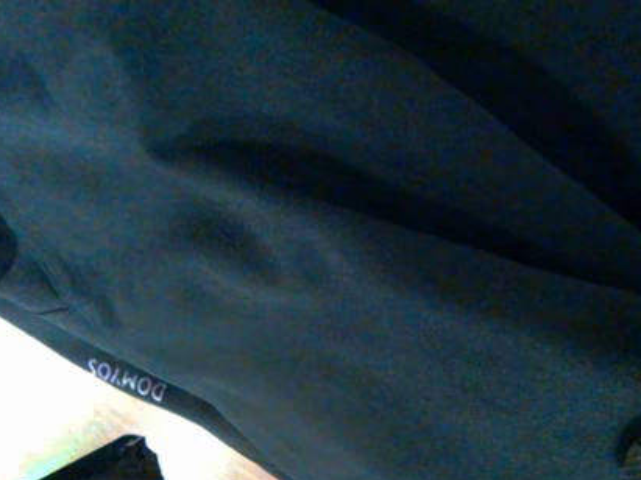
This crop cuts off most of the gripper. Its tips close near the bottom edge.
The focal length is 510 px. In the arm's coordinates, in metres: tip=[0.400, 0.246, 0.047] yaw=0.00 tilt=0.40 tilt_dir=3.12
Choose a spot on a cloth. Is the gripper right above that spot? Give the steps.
Cloth: pixel (435, 225)
Spot straight below the gripper: (431, 389)
Gap right in the image ≈ -0.002 m
Gap up in the image ≈ 0.037 m
Image right, in the arm's axes = (cos(yaw), sin(yaw)) = (cos(0.00), sin(0.00)) = (1.000, 0.000)
Image up, in the arm's axes = (-sin(yaw), cos(yaw)) = (0.000, 1.000)
Move = gap right * image right + gap up * image up = -0.002 * (1.000, 0.000) + 0.037 * (0.000, 1.000) = (-0.002, 0.037) m
Goal = tip + move = (0.400, 0.246) + (-0.002, 0.037) = (0.398, 0.283) m
Length of the move = sqrt((-0.002)^2 + 0.037^2) = 0.037 m
Lined up (within 0.02 m)? 0.037 >= 0.02, so no
